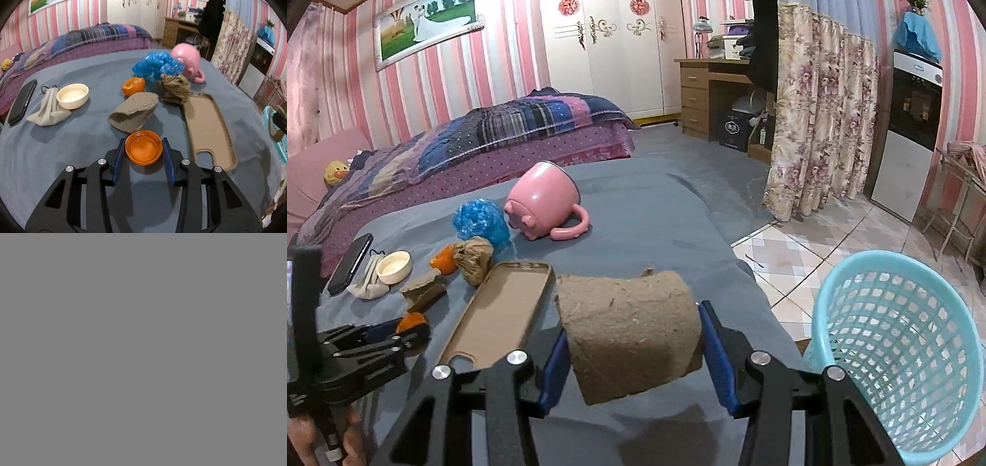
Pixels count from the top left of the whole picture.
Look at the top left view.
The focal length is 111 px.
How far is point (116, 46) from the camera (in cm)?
90.4
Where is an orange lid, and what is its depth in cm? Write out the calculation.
Pixel: (144, 149)
Opposite edges: (126, 154), (161, 140)
Span in pixels = sqrt((161 - 126)^2 + (154 - 140)^2) = 38 px
Real span ≈ 4.0 cm
Depth = focal length * real span / span in pixels = 111 * 4.0 / 38 = 11.7 cm
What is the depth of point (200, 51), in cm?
156.1
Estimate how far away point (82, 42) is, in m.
0.71
